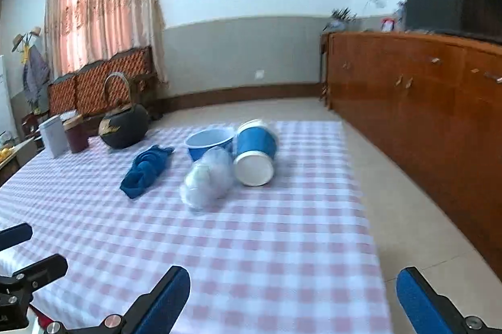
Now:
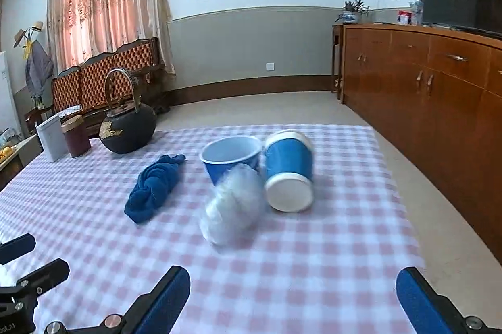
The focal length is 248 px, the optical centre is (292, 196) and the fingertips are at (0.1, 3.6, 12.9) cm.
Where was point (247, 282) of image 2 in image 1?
[215, 235]
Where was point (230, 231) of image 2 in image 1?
[204, 198]
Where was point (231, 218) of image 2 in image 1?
[204, 187]
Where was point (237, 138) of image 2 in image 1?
[216, 130]
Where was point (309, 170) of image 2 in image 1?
[273, 152]
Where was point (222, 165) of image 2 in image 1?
[202, 149]
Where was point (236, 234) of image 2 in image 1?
[209, 201]
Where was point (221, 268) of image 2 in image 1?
[195, 225]
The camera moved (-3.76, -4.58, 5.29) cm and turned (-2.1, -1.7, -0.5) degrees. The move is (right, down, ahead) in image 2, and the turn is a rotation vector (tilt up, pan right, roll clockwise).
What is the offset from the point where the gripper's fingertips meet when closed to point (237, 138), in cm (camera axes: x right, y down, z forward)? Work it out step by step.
Match in image 1: (216, 130)
Lens distortion: too large to triangulate
Depth by eye: about 34.9 cm
Right of the camera: about -8.1 cm
Down from the camera: about -8.5 cm
Offset = (right, down, depth) - fingertips = (-8.1, -8.5, 34.9) - (0.1, 3.6, 12.9) = (-8.2, -12.1, 22.0) cm
Is that point where the fingertips would close? no
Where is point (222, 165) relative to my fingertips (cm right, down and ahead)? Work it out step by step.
Match in image 1: (202, 149)
Lens distortion: too large to triangulate
Depth by eye: about 29.0 cm
Right of the camera: about -8.5 cm
Down from the camera: about -3.8 cm
Offset = (right, down, depth) - fingertips = (-8.5, -3.8, 29.0) - (0.1, 3.6, 12.9) = (-8.6, -7.4, 16.1) cm
Is that point where the fingertips would close? no
